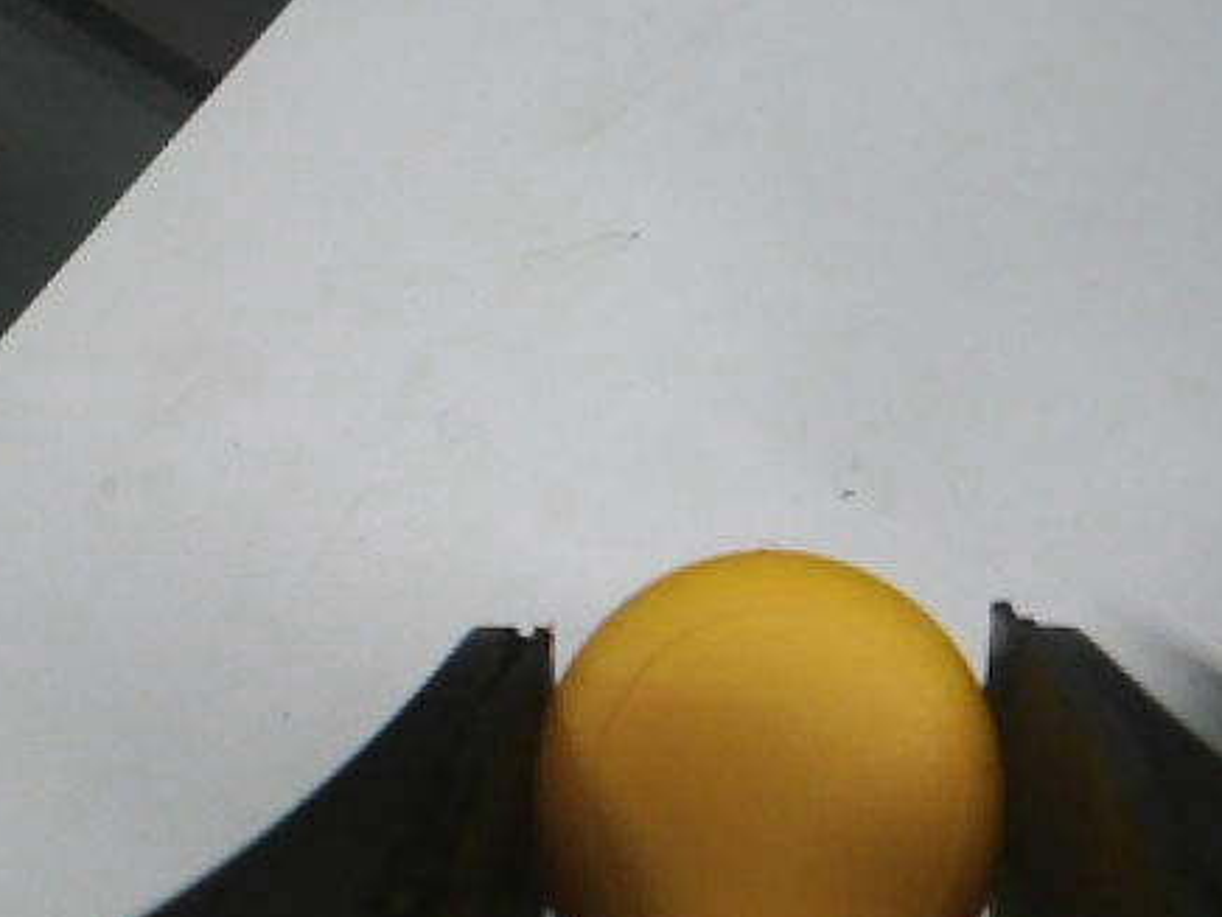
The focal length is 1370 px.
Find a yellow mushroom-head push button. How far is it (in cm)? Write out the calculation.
Location: (772, 752)
Edge pixels: (539, 802), (999, 802)
Size in the image = 999 - 539 = 460 px
Real size ≈ 3.8 cm
Depth = focal length × real size / size in the image = 1370 × 3.8 / 460 = 11.3 cm
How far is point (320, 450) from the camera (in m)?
0.272
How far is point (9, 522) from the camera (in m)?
0.262
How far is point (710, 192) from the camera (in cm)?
29.8
